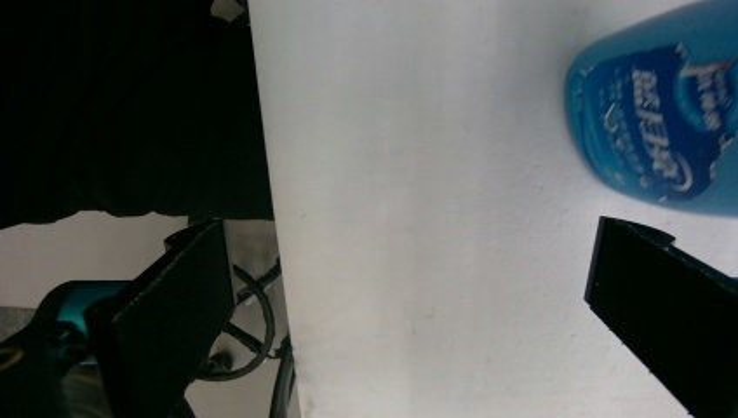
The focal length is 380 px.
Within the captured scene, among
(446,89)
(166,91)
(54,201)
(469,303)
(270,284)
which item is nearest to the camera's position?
(446,89)

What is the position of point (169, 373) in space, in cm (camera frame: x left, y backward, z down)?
(3.8, -7.1, 3.1)

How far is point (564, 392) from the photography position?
10.34 inches

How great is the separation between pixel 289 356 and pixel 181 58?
273 millimetres

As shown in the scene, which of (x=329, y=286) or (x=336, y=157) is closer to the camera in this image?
(x=336, y=157)

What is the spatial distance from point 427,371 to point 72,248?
111.9 cm

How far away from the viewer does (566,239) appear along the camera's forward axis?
0.783 feet

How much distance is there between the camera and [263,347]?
86.9 cm

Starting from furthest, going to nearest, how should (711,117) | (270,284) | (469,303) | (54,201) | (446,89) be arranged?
(270,284) > (54,201) > (469,303) > (446,89) > (711,117)

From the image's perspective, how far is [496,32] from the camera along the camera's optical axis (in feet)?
0.705

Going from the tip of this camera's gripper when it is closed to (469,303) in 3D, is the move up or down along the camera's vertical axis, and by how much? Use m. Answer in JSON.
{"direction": "down", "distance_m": 0.057}

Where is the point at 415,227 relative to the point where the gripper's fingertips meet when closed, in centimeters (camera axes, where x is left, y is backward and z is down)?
(-2.1, -13.1, 0.6)

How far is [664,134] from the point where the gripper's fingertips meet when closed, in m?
0.118

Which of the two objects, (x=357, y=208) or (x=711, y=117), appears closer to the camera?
(x=711, y=117)

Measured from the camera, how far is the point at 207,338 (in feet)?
0.281

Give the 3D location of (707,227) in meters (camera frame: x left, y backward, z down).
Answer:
(-0.208, -0.230, 0.012)

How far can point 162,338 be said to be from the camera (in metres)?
0.069

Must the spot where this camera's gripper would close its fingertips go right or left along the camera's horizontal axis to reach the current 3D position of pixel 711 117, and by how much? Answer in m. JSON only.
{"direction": "right", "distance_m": 0.104}

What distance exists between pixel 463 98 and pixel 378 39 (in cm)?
6.1

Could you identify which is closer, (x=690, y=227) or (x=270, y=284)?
(x=690, y=227)

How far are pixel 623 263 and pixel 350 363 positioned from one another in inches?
8.73

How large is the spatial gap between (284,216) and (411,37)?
0.135m

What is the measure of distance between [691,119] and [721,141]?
12mm

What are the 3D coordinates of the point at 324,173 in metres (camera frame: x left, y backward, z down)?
(0.028, -0.240, -0.022)

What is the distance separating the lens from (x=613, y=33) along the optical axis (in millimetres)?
192

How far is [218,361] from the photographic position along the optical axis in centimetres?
100.7

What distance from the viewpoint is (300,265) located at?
256 mm
